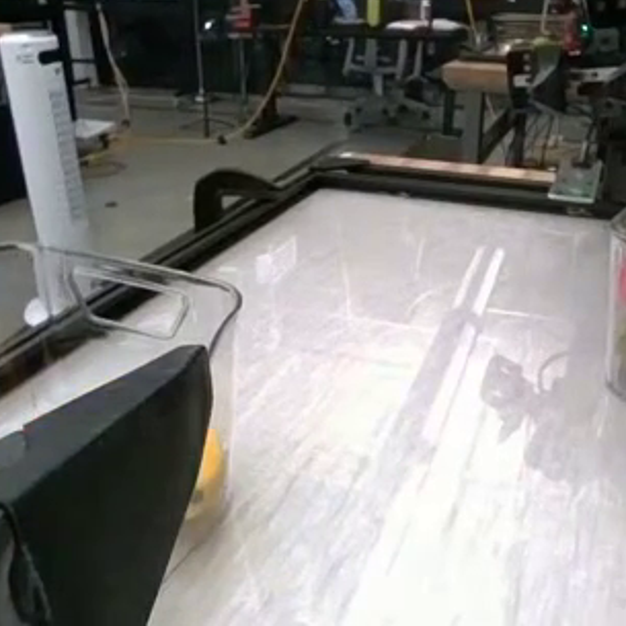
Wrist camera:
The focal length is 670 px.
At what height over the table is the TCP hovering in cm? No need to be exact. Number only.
18
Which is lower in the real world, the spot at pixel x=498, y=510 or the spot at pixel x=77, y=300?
spot at pixel x=498, y=510
